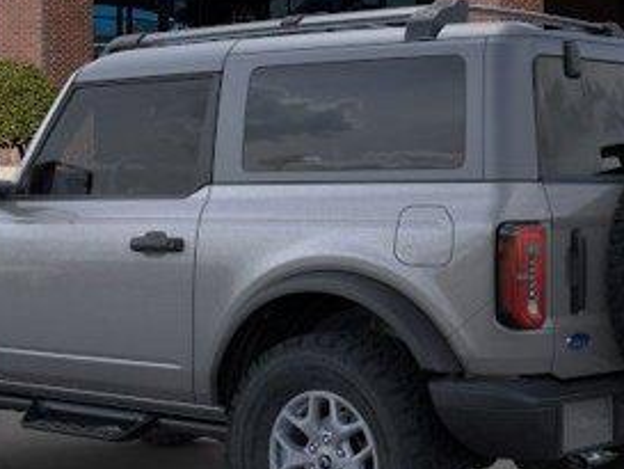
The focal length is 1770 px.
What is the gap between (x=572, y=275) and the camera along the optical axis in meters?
6.35

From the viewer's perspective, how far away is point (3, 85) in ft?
95.2

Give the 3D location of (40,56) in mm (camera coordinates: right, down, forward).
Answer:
(-4872, -3195, 31713)

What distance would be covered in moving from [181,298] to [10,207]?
1.20 metres

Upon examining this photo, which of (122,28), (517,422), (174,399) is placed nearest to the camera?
(517,422)

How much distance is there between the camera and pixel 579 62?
6754 mm

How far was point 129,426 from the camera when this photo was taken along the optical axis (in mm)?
7538

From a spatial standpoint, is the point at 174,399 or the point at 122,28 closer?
the point at 174,399

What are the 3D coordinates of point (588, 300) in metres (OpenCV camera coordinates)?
(1.01, 0.24, 6.43)

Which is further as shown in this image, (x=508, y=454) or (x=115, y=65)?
(x=115, y=65)

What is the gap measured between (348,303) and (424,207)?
2.10ft

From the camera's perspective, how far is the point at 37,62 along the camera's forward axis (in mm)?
31748

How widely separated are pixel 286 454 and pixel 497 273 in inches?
44.1

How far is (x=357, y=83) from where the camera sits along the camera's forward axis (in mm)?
6946

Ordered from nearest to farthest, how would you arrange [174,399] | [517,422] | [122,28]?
[517,422] < [174,399] < [122,28]

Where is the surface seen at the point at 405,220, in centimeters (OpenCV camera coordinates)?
(34, -5, 647)

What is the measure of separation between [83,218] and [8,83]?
72.0ft

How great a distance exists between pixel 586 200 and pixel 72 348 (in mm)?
2453

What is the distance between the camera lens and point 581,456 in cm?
781

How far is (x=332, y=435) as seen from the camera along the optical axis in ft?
21.7

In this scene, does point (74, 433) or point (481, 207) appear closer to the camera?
point (481, 207)

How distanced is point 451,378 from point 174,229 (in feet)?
4.84

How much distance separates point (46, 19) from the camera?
104 ft
